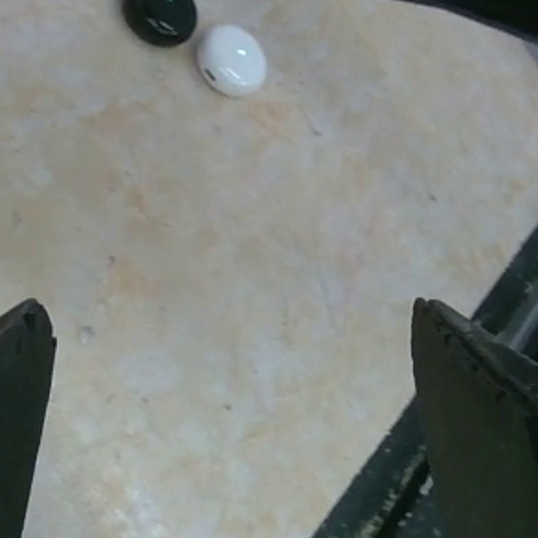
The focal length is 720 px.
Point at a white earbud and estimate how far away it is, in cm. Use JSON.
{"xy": [230, 59], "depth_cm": 45.6}
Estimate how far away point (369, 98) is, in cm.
55.5
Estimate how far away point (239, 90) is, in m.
0.461
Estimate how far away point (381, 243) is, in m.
0.507
